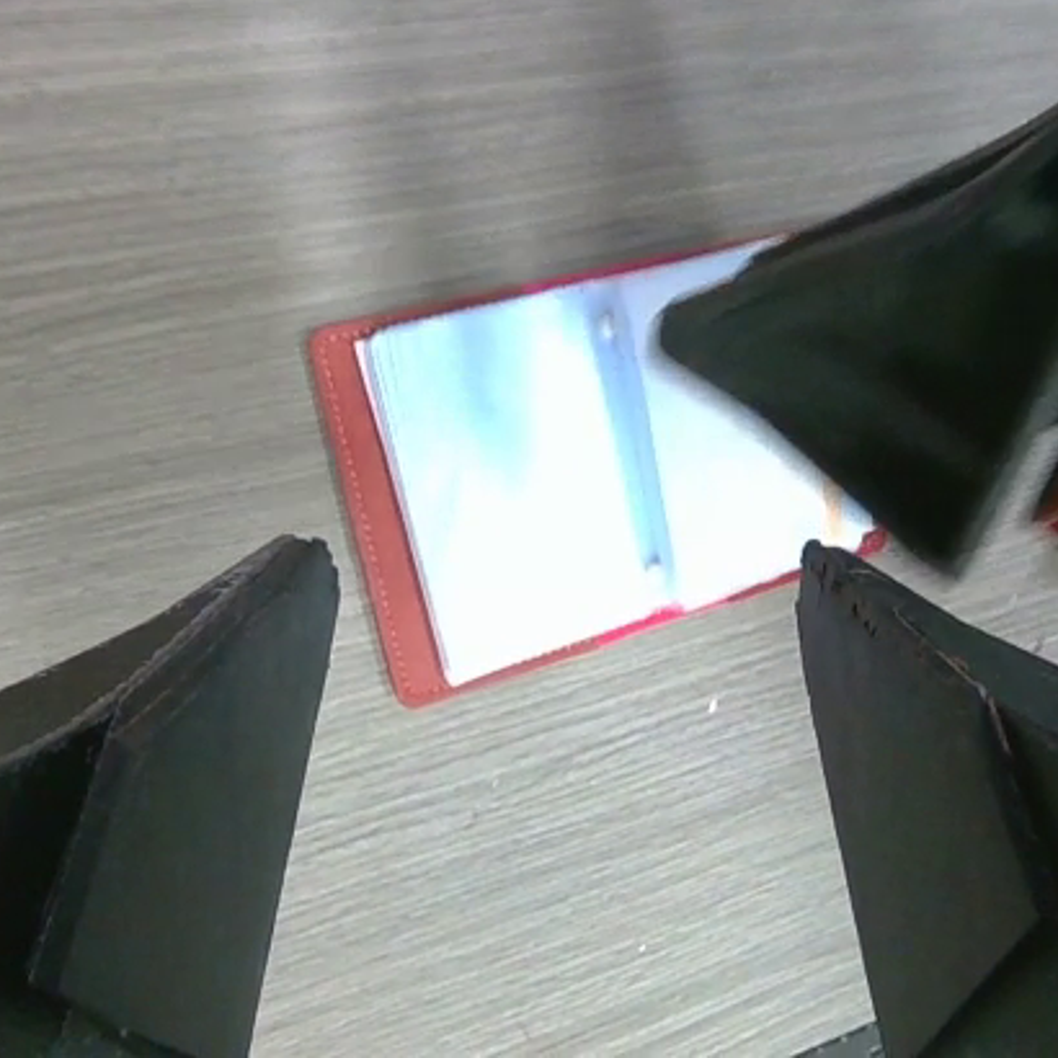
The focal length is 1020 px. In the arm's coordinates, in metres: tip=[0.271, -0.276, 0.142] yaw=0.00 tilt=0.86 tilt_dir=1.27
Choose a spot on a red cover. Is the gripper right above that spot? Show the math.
Red cover: pixel (339, 385)
Going straight down, the gripper lands at: (406, 483)
Offset right in the image ≈ -0.017 m
Offset up in the image ≈ 0.025 m
Image right, in the arm's axes = (cos(yaw), sin(yaw)) = (cos(0.00), sin(0.00)) = (1.000, 0.000)
Image up, in the arm's axes = (-sin(yaw), cos(yaw)) = (0.000, 1.000)
Move = offset right * image right + offset up * image up = -0.017 * (1.000, 0.000) + 0.025 * (0.000, 1.000) = (-0.017, 0.025) m
New position = tip + move = (0.271, -0.276) + (-0.017, 0.025) = (0.254, -0.251) m
Length of the move = sqrt((-0.017)^2 + 0.025^2) = 0.030 m
Lined up (within 0.02 m)? 0.030 >= 0.02, so no
